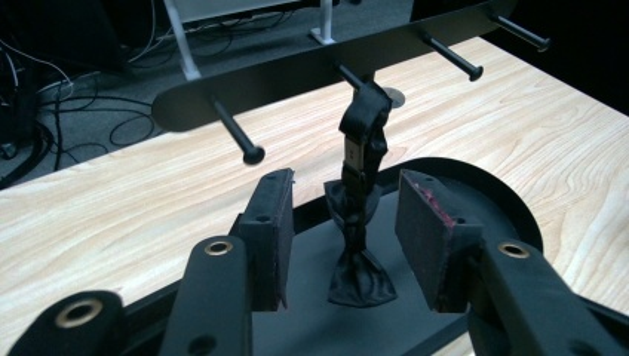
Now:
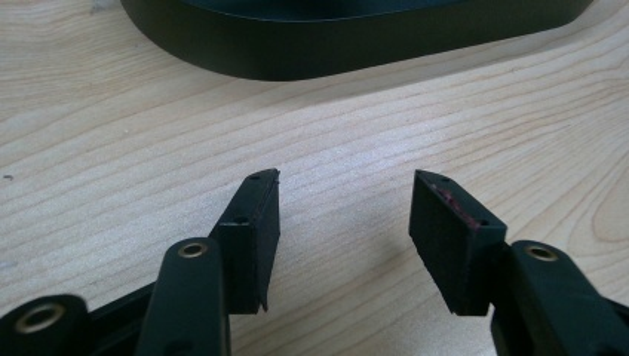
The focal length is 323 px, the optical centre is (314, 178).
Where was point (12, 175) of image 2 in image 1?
out of view
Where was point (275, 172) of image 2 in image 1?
on the gripper
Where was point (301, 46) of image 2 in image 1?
out of view
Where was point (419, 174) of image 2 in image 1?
on the gripper
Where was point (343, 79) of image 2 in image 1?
out of view
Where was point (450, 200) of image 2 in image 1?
on the gripper
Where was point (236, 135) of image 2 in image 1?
out of view
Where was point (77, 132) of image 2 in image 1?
out of view
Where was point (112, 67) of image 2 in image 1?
out of view
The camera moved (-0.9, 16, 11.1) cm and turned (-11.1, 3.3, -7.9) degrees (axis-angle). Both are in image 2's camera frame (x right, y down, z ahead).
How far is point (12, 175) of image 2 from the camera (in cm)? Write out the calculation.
Match in image 1: out of view, so can't triangulate
Estimated depth: about 10.6 cm
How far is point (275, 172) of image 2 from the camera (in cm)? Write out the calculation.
Match in image 1: it moves with the camera, so can't triangulate
Estimated depth: about 9.3 cm
